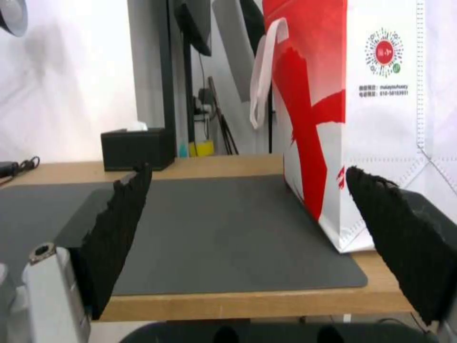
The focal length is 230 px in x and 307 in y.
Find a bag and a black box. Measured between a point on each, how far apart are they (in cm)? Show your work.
Bag: pixel (343, 60), depth ≈ 28.1 cm
Black box: pixel (127, 149), depth ≈ 71.7 cm
Difference in the image plane ≈ 45.6 cm
Depth difference = 71.7 − 28.1 = 43.6 cm
Total distance = √(difference in the image plane² + depth difference²) = √(45.6² + 43.6²) = 63.1 cm
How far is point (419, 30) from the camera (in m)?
0.275
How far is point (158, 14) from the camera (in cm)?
87.6
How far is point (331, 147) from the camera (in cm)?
29.9
